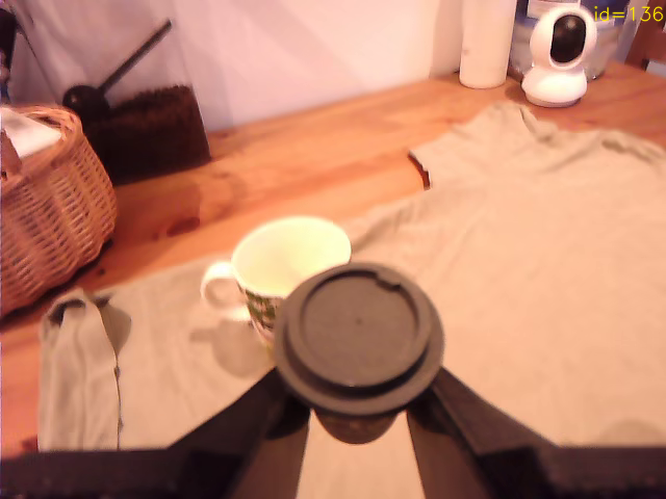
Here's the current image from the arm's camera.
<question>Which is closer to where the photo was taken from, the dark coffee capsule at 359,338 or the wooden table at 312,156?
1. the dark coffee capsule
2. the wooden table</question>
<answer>1</answer>
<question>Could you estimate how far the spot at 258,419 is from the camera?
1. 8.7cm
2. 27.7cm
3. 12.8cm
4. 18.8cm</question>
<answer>1</answer>
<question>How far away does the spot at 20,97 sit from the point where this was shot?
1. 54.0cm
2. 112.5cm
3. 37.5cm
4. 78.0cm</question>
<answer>1</answer>
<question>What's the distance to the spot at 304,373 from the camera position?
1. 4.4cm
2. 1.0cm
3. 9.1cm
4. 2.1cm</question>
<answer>3</answer>
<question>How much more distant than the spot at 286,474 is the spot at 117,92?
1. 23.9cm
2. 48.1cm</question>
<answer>2</answer>
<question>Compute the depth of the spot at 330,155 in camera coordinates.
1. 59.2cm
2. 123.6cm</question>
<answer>1</answer>
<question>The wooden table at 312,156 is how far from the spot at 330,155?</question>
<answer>2.2cm</answer>
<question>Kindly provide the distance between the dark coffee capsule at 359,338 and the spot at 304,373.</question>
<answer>1.3cm</answer>
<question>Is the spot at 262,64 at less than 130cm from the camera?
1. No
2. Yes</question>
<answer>2</answer>
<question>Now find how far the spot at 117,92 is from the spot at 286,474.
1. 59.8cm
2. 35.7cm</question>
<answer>1</answer>
